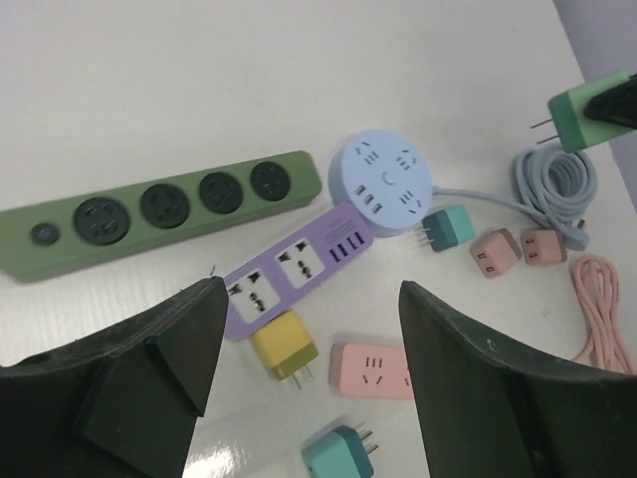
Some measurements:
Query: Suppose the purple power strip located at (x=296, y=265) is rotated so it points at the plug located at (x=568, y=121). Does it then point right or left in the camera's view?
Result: right
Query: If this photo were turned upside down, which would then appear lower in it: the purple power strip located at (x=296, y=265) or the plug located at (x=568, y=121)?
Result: the plug
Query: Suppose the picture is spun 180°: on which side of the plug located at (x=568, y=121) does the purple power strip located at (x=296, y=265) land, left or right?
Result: right
